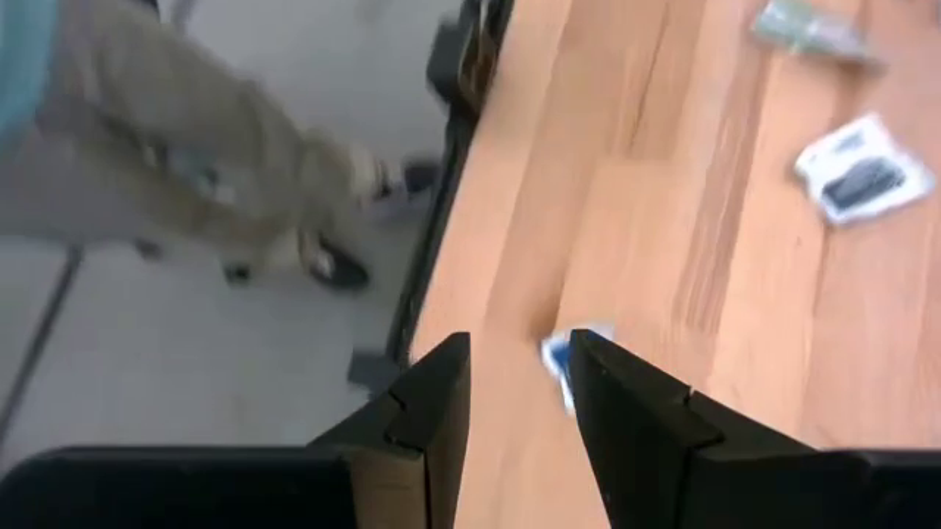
Is the target, the small packet at pixel (x=863, y=177), left or right of where the fingers are?
Right
How far does the arm still need to advance before the fingertips are even with the small packet at pixel (x=863, y=177)?
6.7 inches
Should the gripper go up or down in the onboard camera view so it's aimed squarely at the small packet at pixel (x=863, y=177)?
Up
